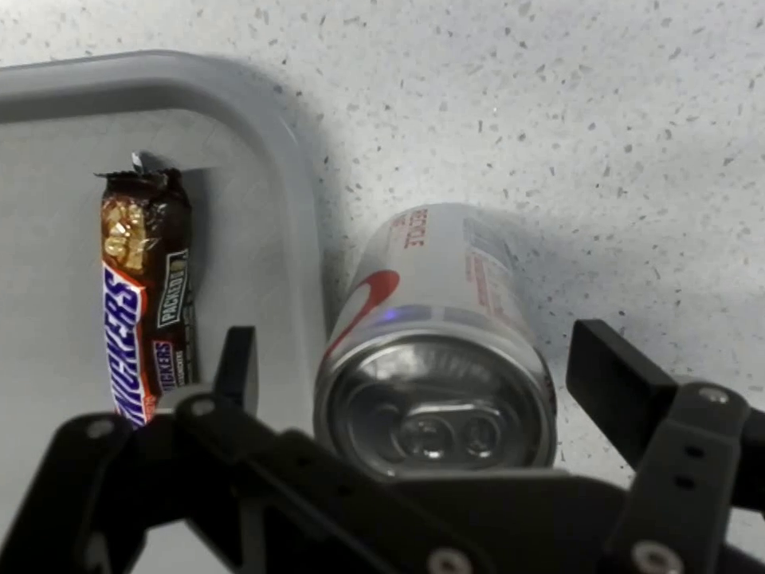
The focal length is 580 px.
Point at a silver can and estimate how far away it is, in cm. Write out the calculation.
Pixel: (435, 389)
Opposite edges: (329, 344), (533, 338)
Size in the image = √((533 − 329)² + (344 − 338)²) = 204 px
Actual size ≈ 4.8 cm
Distance = focal length × actual size ÷ size in the image = 580 × 4.8 ÷ 204 = 13.6 cm
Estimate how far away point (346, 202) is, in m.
0.223
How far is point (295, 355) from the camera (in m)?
0.250
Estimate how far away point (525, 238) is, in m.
0.215
